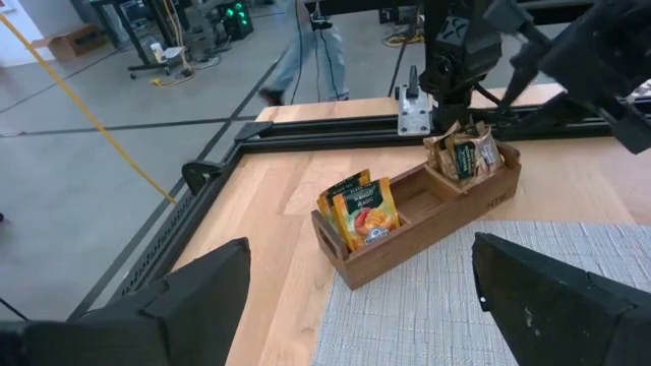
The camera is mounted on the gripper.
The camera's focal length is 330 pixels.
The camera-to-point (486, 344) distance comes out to 28.4cm.
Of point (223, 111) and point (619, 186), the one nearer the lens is point (619, 186).
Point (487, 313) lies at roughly 30.4cm from the camera.
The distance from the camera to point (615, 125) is 27.3cm.
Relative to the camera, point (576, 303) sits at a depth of 6.6cm.
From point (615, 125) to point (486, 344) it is 21.5cm.
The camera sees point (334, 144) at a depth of 55.7cm.
